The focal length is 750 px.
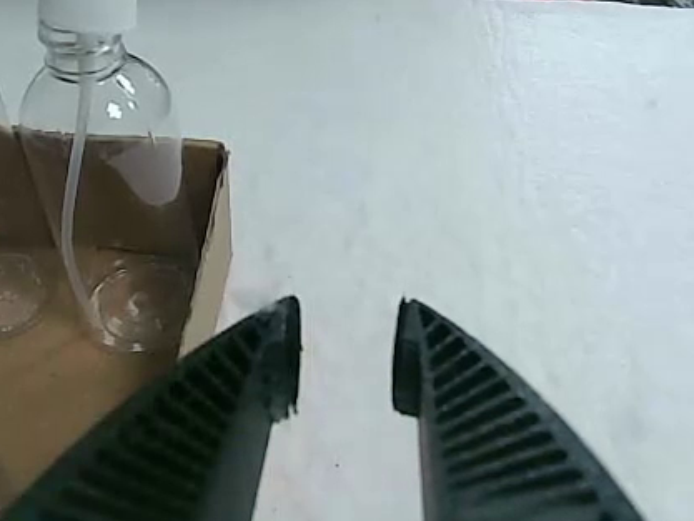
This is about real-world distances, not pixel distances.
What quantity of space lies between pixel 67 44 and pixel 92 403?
0.135 meters

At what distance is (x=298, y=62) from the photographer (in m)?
0.473

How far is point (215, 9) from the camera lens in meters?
0.518

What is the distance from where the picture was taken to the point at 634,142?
43.0 centimetres

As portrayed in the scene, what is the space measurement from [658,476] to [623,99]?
0.267 meters

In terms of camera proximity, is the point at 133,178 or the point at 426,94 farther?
the point at 426,94

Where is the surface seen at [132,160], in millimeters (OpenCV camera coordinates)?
(-69, -32, 241)

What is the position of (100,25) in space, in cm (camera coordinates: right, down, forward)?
(-6.9, -6.6, 20.8)

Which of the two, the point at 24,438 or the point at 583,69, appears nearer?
the point at 24,438

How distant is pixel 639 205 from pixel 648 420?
0.137m

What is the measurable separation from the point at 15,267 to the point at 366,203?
0.164 m

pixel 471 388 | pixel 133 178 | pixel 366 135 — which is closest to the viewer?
pixel 471 388

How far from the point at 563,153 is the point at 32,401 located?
29.5cm

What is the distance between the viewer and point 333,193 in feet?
1.253

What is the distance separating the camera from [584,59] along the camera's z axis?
1.624 ft

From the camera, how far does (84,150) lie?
0.765 ft

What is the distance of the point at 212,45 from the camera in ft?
1.578

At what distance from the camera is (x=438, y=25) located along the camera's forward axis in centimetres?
51.7

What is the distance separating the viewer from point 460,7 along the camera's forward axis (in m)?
0.538

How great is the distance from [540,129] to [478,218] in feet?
0.309

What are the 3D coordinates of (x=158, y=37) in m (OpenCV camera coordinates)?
(-0.123, -0.146, 0.484)

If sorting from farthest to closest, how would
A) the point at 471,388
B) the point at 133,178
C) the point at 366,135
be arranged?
the point at 366,135
the point at 133,178
the point at 471,388

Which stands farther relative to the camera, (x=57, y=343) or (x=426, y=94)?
(x=426, y=94)
